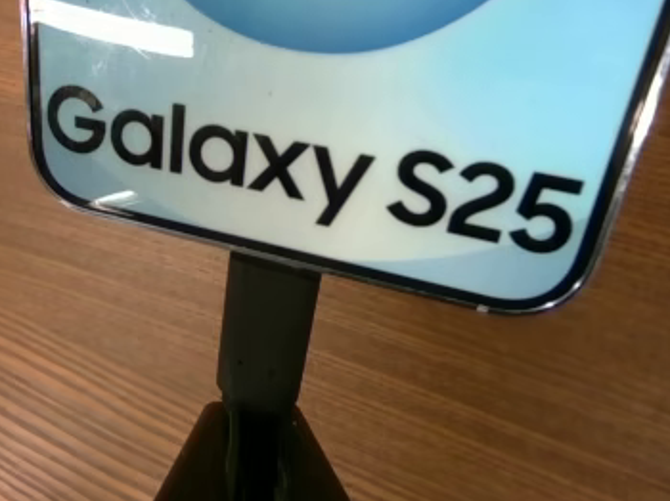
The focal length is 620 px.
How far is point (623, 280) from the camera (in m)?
0.25
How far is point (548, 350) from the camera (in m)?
0.26
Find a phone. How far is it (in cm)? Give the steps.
Position in the image: (351, 43)
Endpoints: (29, 87), (661, 87)
Size in the image = 661 - 29 = 632 px
True size ≈ 6.7 cm
Distance = focal length * true size / size in the image = 620 * 6.7 / 632 = 6.6 cm
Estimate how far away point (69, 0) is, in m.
0.07
